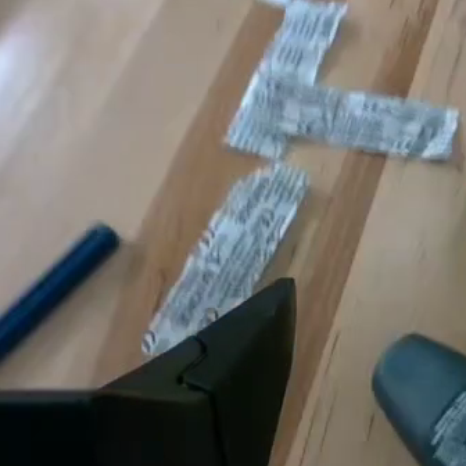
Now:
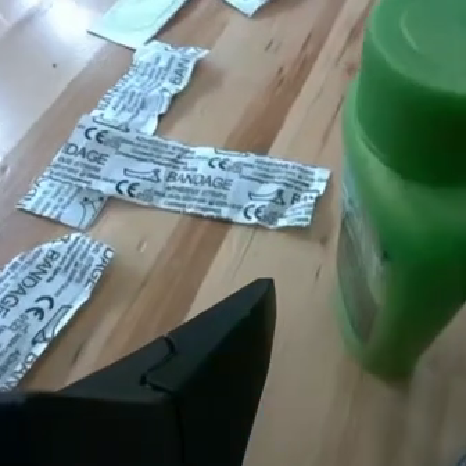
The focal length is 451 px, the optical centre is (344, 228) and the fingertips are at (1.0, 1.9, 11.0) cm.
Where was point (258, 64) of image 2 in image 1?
[387, 16]
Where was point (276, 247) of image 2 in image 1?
[424, 172]
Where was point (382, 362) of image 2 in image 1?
out of view
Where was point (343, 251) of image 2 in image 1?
out of view
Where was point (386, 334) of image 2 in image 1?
out of view
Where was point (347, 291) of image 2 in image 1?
out of view
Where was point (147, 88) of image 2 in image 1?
[302, 42]
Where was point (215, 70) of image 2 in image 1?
[352, 22]
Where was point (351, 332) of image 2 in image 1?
out of view
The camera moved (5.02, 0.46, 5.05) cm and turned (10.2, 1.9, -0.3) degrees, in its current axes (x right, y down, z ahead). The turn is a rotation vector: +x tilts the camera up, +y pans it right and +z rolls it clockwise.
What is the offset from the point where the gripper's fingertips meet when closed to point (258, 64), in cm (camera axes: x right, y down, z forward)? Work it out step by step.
Same point in image 1: (387, 16)
Lens distortion: small
Without the rotation = (387, 16) rotated by (-10.2, -1.9, 0.3) degrees = (371, 108)
Shift in x = 371 - 258 = 113 px
Pixels from centre = 371 - 344 = 27 px
Depth = (focal length * move right - pixels from centre * move ahead) / shift = (451 * 5.02 - 27 * 5.05) / 113 = (2264.02 - 136.35) / 113 = 2127.67 / 113 = 18.8 cm
Right of the camera = (x - centre x) * depth / focal length = (258 - 344) * 18.8 / 451 = -3.6 cm
Down from the camera = (y - centre y) * depth / focal length = (64 - 228) * 18.8 / 451 = -6.8 cm
Offset = (right, down, depth) - fingertips = (-3.6, -6.8, 18.8) - (1.0, 1.9, 11.0) = (-4.6, -8.7, 7.8) cm
Between the fingers? no
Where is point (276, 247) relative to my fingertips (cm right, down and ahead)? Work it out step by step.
Same point in image 1: (424, 172)
Lens distortion: small
Without the rotation = (424, 172) rotated by (-10.2, -1.9, 0.3) degrees = (408, 253)
Shift in x = 408 - 276 = 132 px
Pixels from centre = 408 - 344 = 64 px
Depth = (focal length * move right - pixels from centre * move ahead) / shift = (451 * 5.02 - 64 * 5.05) / 132 = (2264.02 - 323.2) / 132 = 1940.82 / 132 = 14.7 cm
Right of the camera = (x - centre x) * depth / focal length = (276 - 344) * 14.7 / 451 = -2.2 cm
Down from the camera = (y - centre y) * depth / focal length = (247 - 228) * 14.7 / 451 = 0.6 cm
Offset = (right, down, depth) - fingertips = (-2.2, 0.6, 14.7) - (1.0, 1.9, 11.0) = (-3.2, -1.3, 3.7) cm
Between the fingers? no
